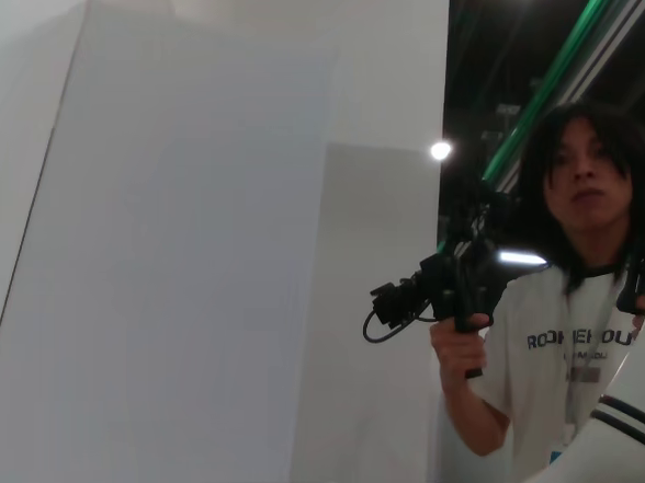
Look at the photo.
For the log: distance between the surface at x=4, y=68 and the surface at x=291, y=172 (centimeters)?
38.3
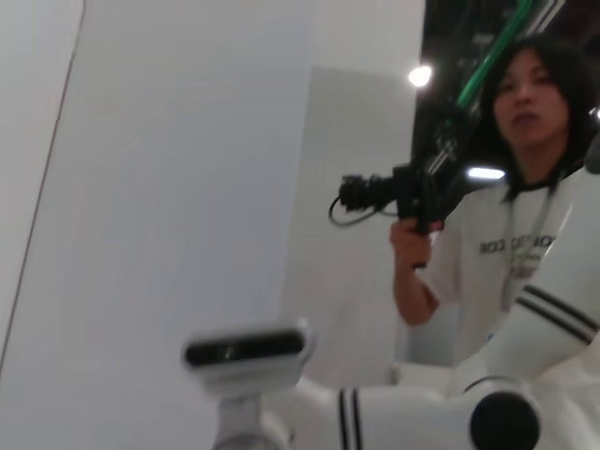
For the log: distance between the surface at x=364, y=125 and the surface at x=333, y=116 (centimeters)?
11.5
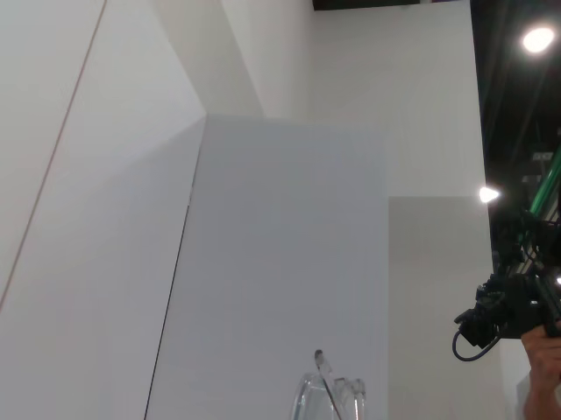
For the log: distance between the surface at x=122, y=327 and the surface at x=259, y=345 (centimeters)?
22.6
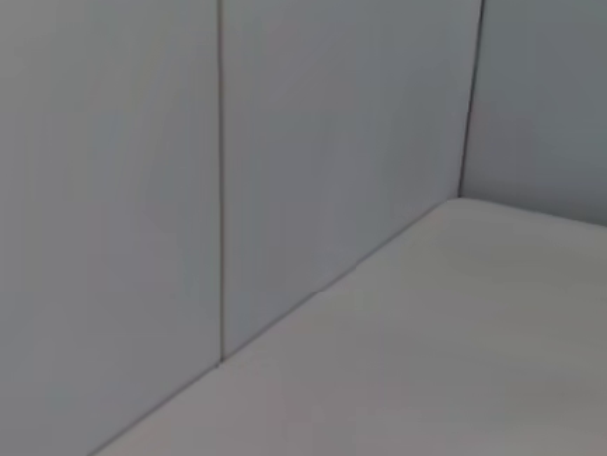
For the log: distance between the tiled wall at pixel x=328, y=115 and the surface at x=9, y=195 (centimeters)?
24.2
